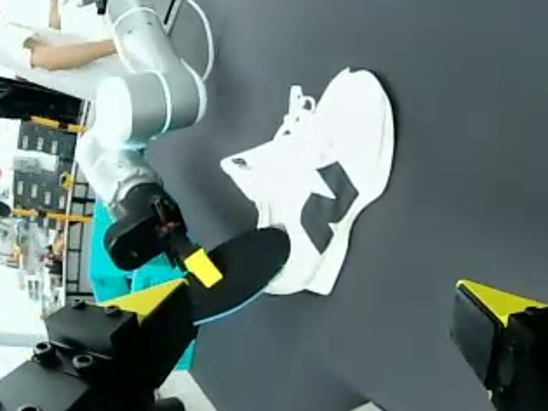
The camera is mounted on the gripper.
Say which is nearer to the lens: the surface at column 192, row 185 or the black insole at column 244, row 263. black insole at column 244, row 263
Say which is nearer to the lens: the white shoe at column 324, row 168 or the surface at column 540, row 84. surface at column 540, row 84
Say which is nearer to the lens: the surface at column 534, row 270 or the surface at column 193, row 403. surface at column 534, row 270
